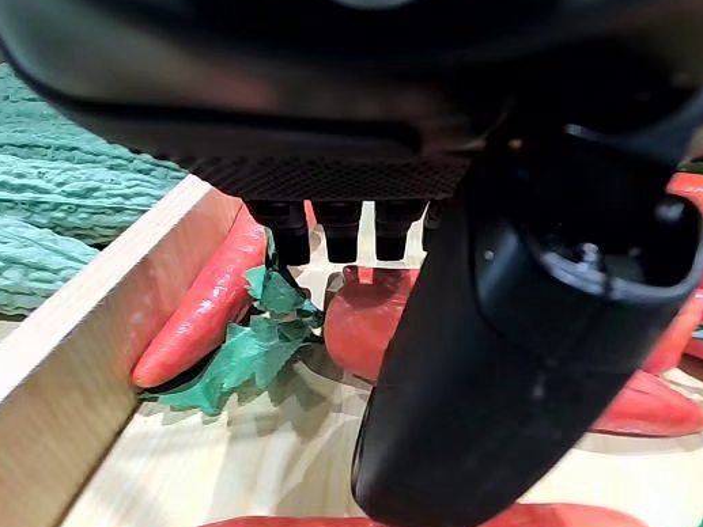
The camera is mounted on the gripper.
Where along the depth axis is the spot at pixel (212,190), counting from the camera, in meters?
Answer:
0.193
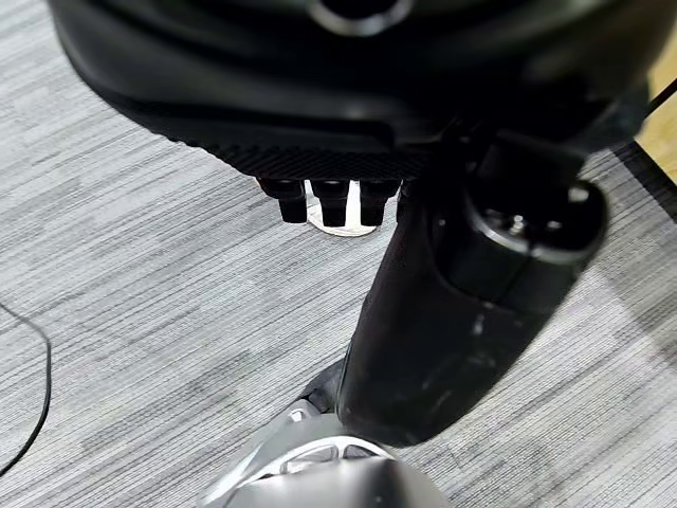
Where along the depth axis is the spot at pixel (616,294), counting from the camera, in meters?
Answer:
0.655
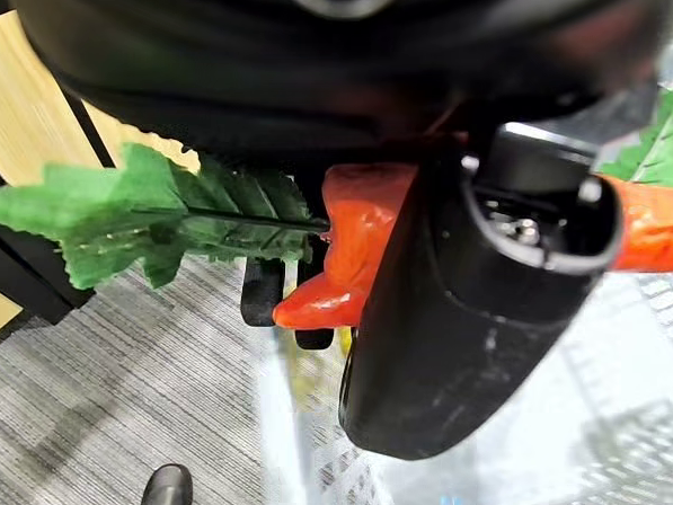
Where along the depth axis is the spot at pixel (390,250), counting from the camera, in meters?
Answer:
0.062
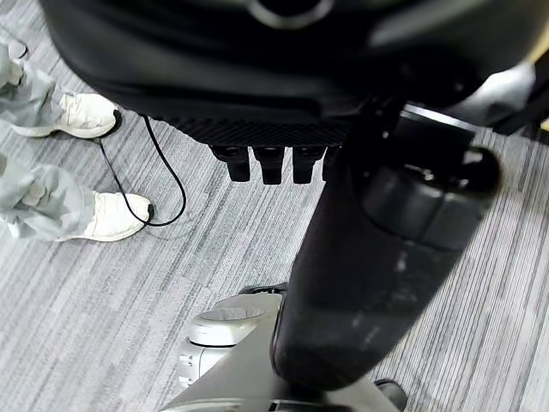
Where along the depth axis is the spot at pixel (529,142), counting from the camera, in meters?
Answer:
0.668
